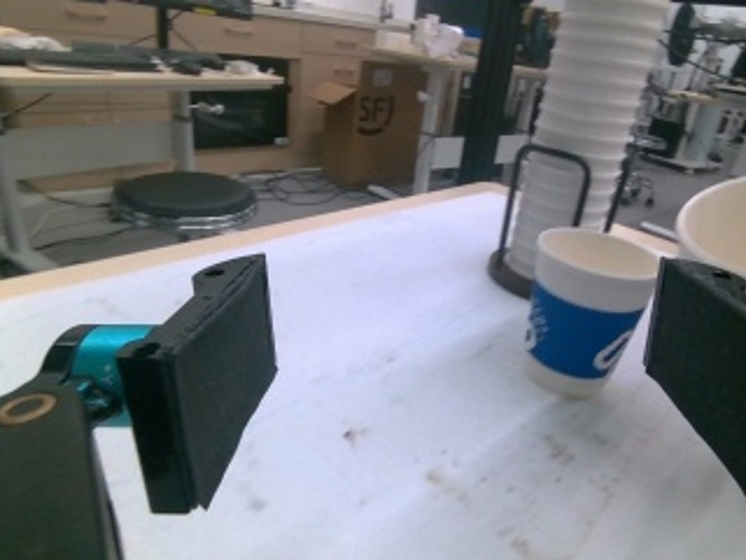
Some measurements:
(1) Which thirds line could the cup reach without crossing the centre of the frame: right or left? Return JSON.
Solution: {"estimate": "right"}
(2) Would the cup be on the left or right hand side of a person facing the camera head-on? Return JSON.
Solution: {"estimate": "left"}
